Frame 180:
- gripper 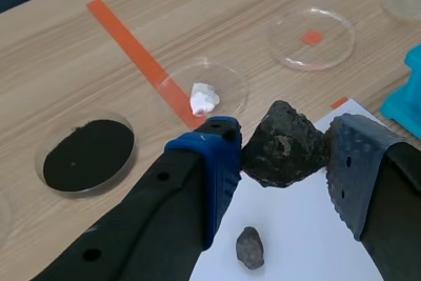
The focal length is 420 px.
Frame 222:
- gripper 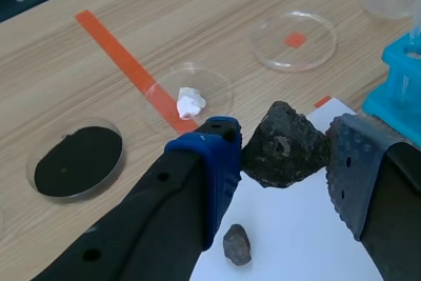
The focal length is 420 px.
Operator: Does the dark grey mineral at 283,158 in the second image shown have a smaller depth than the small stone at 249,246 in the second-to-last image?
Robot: yep
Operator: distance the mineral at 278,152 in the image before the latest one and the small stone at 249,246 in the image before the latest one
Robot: 6.5 inches
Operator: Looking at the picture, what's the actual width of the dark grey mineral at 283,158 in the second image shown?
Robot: 1.0 inches
